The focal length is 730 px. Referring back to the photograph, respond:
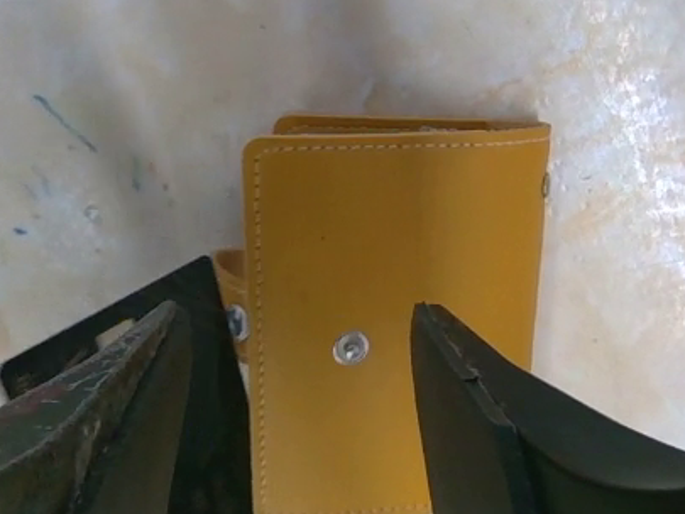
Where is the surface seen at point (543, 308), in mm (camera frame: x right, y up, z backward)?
(57, -14, -210)

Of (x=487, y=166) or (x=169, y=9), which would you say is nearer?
(x=487, y=166)

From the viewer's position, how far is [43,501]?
0.07 meters

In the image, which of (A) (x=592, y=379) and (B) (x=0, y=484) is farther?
(A) (x=592, y=379)

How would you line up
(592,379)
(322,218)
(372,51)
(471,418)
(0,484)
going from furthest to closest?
(592,379) > (372,51) > (322,218) > (471,418) > (0,484)

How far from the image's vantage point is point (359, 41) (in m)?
0.19

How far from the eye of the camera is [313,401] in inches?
7.10

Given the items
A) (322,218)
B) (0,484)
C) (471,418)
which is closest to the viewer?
(0,484)

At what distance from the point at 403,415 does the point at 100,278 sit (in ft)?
0.34

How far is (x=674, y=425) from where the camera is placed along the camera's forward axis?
21.6 centimetres

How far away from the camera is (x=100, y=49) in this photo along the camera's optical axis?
203mm

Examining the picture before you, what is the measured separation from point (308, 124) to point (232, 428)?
0.273 feet

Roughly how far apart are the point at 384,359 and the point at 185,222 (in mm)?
75

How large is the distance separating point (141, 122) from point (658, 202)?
0.14 m

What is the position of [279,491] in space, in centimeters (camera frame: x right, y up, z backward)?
(-1.6, -5.9, -18.6)

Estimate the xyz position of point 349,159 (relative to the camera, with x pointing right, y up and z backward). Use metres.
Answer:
(0.001, 0.022, -0.166)

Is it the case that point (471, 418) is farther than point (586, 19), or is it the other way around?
point (586, 19)

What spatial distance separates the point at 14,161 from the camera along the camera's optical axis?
0.715 ft

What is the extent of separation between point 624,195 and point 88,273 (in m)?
0.16

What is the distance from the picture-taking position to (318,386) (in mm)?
180

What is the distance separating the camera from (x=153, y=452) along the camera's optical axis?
11.6cm

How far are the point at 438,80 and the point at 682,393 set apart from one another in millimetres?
113

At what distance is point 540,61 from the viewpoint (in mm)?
189
